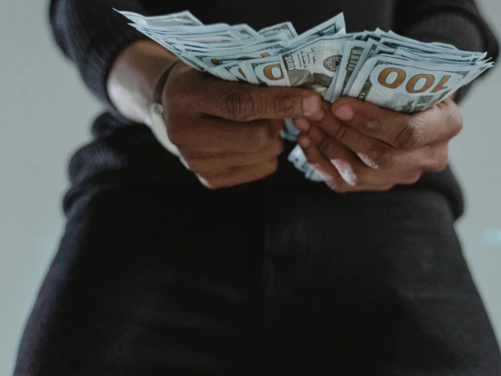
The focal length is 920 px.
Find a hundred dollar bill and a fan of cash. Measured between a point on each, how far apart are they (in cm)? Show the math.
Hundred dollar bill: pixel (407, 83), depth ≈ 71.0 cm
Fan of cash: pixel (320, 62), depth ≈ 69.4 cm
Gap in the image plane ≈ 6.9 cm
Depth gap = 71.0 - 69.4 = 1.6 cm
Distance = √(gap in the image plane² + depth gap²) = √(6.9² + 1.6²) = 7.1 cm
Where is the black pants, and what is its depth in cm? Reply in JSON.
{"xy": [259, 287], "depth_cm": 76.2}
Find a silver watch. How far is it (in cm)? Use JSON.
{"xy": [159, 113], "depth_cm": 77.7}
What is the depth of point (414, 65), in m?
0.684
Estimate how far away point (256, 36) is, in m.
0.664
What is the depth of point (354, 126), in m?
0.735
